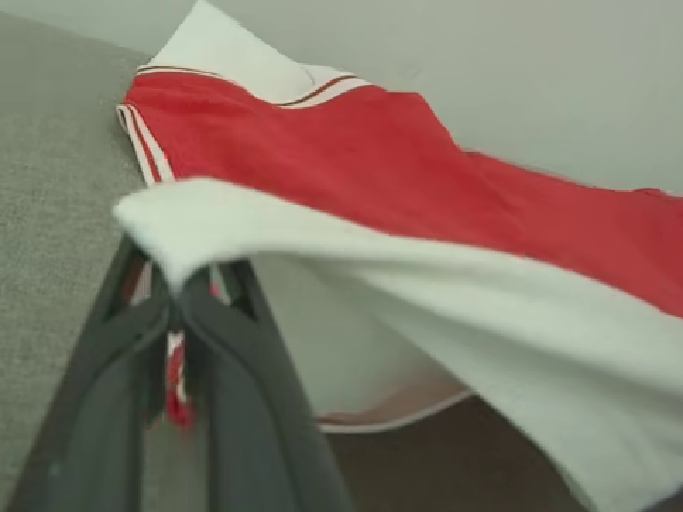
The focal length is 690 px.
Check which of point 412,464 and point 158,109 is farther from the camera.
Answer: point 158,109
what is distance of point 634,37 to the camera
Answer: approximately 0.684 m
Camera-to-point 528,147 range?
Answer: approximately 0.728 m
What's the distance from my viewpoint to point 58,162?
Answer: approximately 0.267 m
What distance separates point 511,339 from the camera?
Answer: approximately 0.135 m
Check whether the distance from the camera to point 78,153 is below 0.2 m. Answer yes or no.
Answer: no
